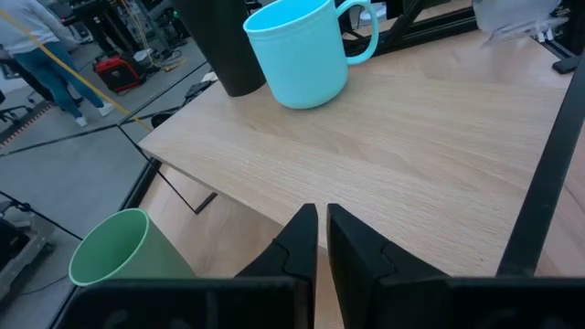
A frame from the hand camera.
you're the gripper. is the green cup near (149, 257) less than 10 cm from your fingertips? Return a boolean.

false

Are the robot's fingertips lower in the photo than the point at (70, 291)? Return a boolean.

false

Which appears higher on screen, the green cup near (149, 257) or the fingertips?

the fingertips

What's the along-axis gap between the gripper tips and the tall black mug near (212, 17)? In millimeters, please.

about 249 mm

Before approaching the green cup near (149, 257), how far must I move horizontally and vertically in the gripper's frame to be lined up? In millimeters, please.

left 154 mm; down 126 mm

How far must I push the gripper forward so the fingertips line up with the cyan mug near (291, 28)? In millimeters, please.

about 169 mm

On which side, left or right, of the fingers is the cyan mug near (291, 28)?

left

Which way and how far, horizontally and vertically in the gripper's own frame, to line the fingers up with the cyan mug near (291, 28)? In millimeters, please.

left 14 mm; up 81 mm

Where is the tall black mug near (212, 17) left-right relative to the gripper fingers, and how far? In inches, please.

left 3.9 in

